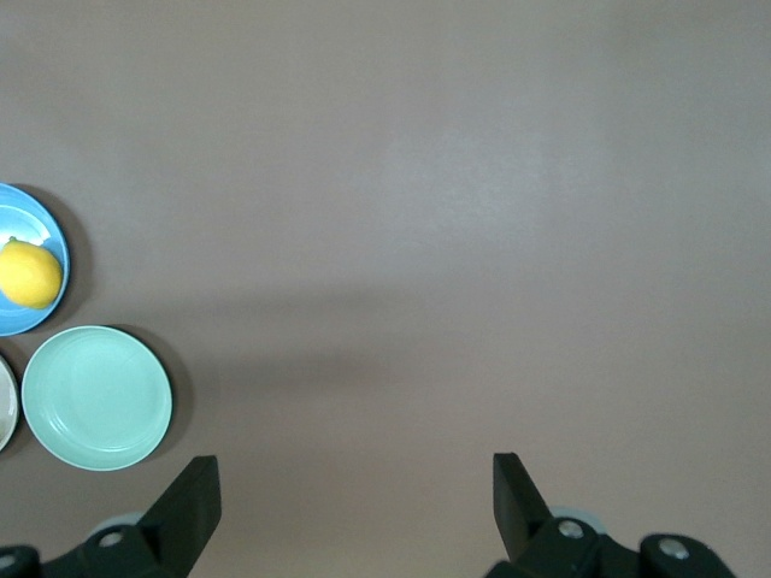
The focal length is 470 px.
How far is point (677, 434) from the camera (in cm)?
61.8
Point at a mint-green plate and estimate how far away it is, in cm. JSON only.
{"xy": [94, 385], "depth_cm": 62.2}
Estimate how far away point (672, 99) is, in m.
0.568
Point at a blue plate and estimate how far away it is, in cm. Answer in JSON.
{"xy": [25, 219], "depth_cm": 59.4}
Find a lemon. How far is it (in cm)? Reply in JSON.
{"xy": [30, 271], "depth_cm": 55.6}
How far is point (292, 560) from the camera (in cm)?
65.3
